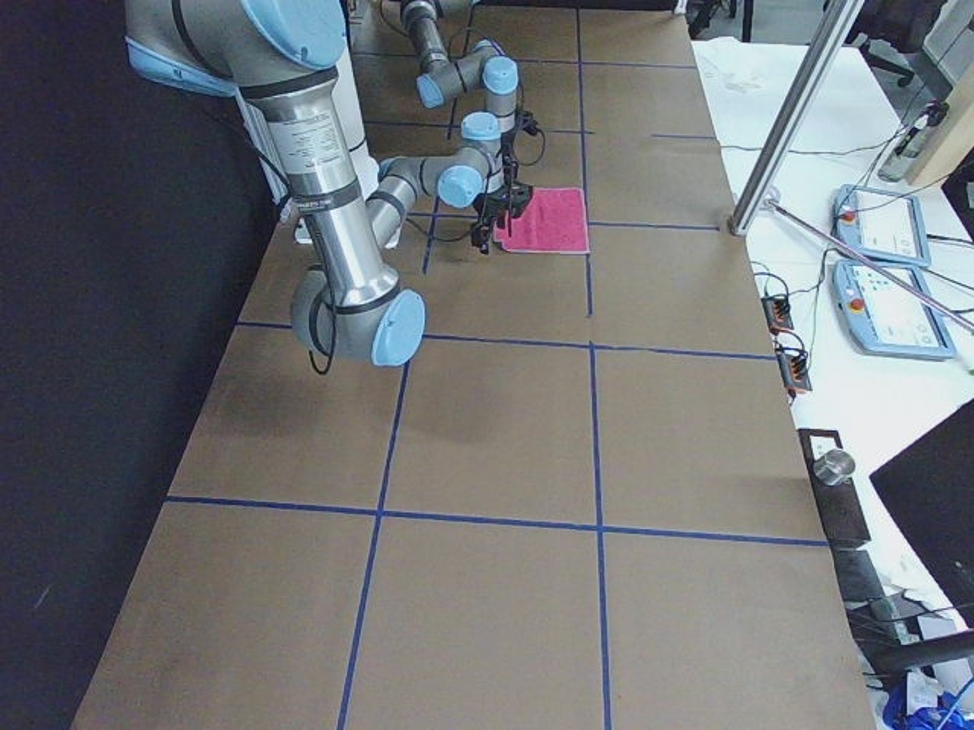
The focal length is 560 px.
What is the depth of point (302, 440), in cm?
110.4
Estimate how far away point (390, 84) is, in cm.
184.4
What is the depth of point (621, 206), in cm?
149.9
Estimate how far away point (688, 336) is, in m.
1.252
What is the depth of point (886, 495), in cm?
98.9
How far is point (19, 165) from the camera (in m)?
0.736
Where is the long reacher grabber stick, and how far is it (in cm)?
(921, 297), 142.4 cm
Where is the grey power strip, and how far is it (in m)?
(898, 161), 1.668 m
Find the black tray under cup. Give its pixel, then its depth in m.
(843, 517), 1.055 m
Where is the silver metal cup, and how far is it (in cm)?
(834, 466), 108.4 cm
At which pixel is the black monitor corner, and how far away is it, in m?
(927, 487), 0.890 m
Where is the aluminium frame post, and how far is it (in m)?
(833, 25), 1.024 m
